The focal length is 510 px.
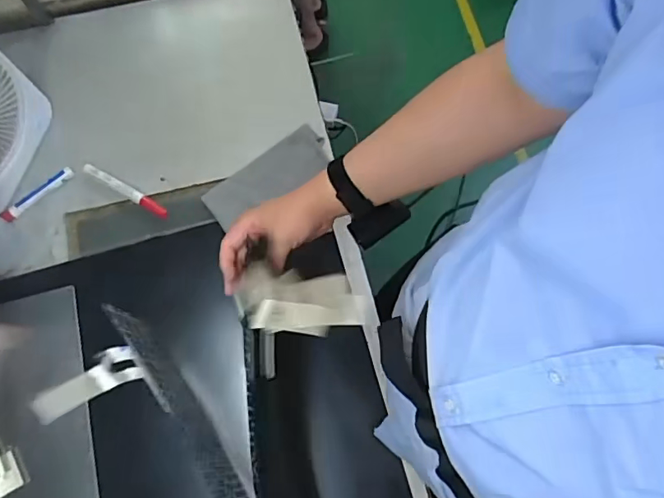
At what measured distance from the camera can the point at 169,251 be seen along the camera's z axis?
71.0 centimetres

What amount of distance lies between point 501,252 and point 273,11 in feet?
2.17

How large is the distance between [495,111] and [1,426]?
65.1 centimetres

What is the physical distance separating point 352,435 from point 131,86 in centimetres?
63.4

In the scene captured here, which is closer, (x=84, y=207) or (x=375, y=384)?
(x=375, y=384)

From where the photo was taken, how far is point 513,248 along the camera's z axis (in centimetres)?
33.9

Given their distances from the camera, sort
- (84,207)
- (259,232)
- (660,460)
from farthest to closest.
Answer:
(84,207), (259,232), (660,460)

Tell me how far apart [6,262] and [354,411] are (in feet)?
1.67

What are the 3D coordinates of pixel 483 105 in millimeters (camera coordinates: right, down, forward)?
(139, -132, 483)

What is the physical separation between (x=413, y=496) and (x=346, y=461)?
89 mm

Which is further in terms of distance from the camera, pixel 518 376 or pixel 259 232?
pixel 259 232

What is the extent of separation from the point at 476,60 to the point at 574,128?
0.22 meters

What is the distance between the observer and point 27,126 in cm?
68.1

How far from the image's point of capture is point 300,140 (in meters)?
0.75

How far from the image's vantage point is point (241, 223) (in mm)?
589

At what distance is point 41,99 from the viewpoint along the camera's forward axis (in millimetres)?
722

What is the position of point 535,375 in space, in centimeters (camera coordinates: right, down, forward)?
(12.7, 7.9, 32.9)

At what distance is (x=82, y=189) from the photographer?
0.72 m

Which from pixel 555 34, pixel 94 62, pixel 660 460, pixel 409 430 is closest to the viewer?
pixel 660 460

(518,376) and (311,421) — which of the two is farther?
(311,421)

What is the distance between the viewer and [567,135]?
0.966 feet

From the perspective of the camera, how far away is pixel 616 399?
0.27 m

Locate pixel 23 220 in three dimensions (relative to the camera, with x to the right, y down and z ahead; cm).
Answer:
(-43.8, -4.0, 70.5)
